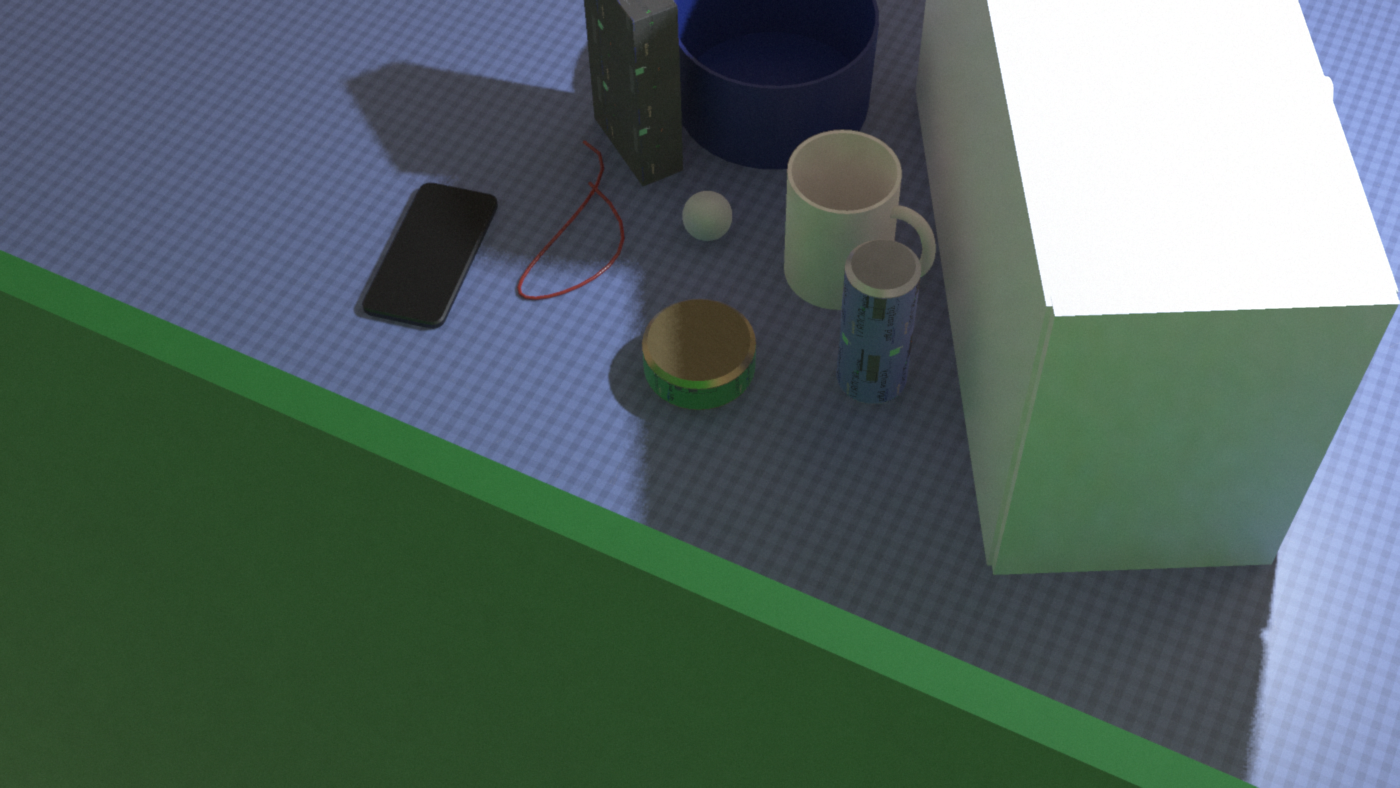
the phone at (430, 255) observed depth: 1.4m
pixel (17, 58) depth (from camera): 1.5m
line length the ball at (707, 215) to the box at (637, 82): 0.1m
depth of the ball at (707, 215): 1.4m
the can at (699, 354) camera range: 1.3m
